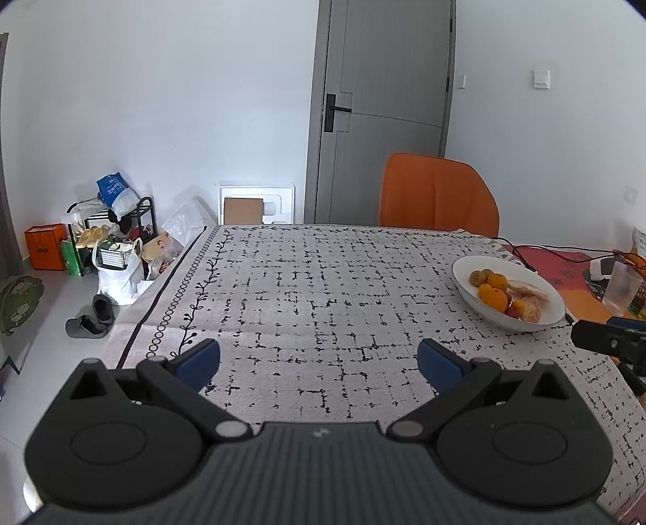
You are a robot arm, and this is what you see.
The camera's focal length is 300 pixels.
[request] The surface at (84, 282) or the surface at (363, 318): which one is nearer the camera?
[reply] The surface at (363, 318).
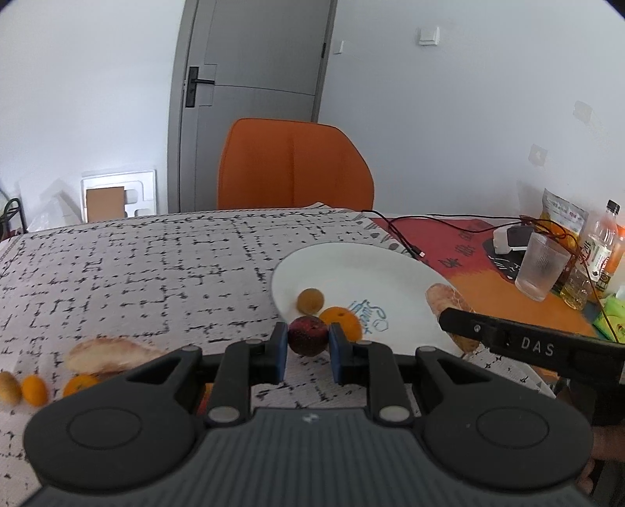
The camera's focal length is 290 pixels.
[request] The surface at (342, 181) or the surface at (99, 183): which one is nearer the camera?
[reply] The surface at (342, 181).
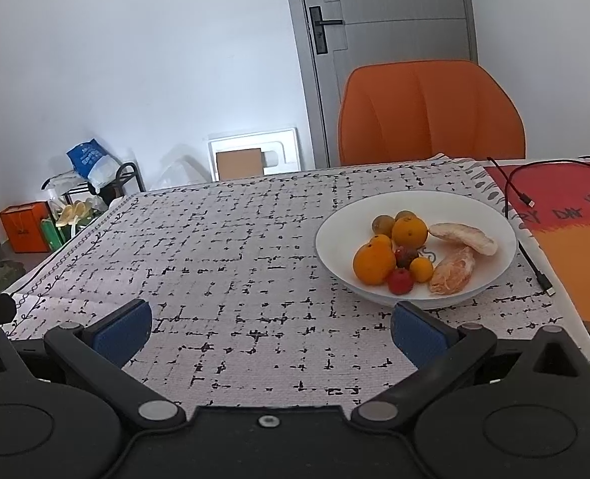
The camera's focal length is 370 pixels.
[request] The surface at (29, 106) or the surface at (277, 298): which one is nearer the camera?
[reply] The surface at (277, 298).
